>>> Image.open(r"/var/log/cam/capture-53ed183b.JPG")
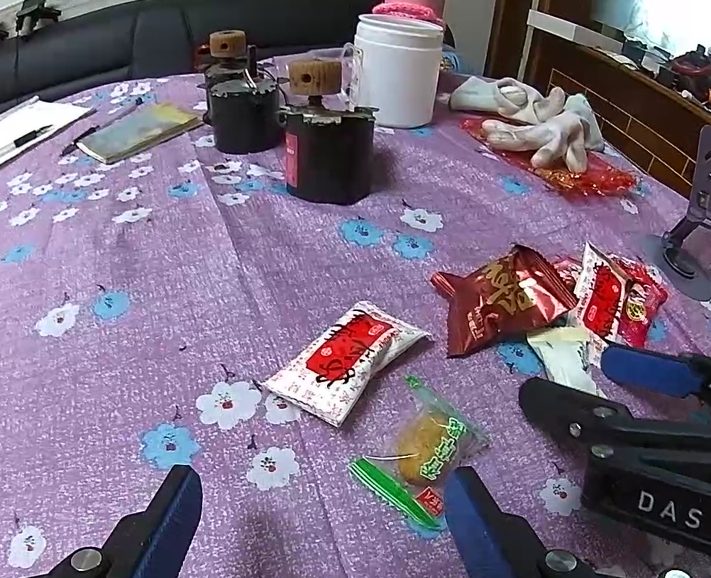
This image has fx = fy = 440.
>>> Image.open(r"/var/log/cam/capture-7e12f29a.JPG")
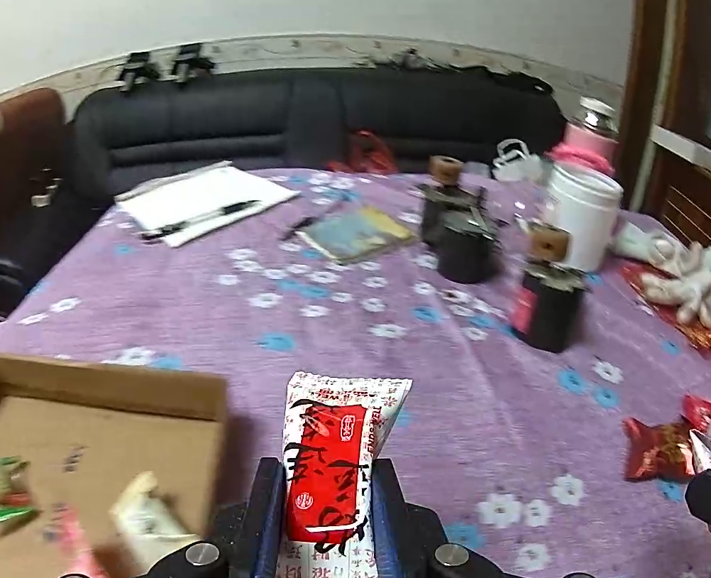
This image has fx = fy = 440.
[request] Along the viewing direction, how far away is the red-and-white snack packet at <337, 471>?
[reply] 10.6 centimetres.
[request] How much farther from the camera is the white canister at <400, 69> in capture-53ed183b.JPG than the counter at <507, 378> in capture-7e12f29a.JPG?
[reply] 6.5 centimetres.
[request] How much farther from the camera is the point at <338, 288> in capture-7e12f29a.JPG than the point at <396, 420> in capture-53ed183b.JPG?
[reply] 22.0 centimetres.
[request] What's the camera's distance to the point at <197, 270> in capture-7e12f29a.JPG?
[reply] 40.9 centimetres.
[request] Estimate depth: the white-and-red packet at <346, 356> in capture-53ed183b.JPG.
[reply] 17.6 centimetres.
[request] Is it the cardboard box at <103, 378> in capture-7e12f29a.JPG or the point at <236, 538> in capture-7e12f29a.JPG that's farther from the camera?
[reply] The cardboard box at <103, 378> in capture-7e12f29a.JPG.
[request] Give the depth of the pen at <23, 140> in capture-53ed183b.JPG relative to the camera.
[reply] 36.8 centimetres.
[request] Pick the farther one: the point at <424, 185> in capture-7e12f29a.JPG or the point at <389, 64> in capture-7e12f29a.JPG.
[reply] The point at <389, 64> in capture-7e12f29a.JPG.
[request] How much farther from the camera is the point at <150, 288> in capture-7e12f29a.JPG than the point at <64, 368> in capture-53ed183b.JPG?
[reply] 20.4 centimetres.
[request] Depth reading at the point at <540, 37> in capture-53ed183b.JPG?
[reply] 115.4 centimetres.
